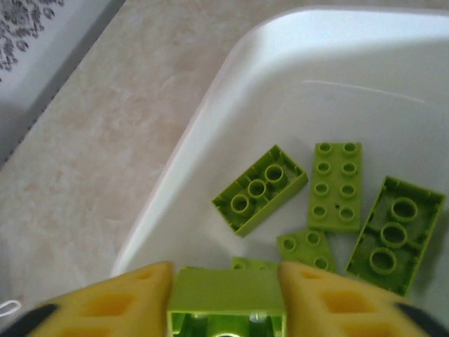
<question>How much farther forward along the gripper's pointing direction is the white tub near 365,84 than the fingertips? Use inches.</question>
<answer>~5.6 in</answer>
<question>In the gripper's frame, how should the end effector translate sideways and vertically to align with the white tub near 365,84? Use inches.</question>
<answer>right 4.1 in, then up 1.7 in</answer>
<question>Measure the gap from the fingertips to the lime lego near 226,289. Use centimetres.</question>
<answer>~1.3 cm</answer>
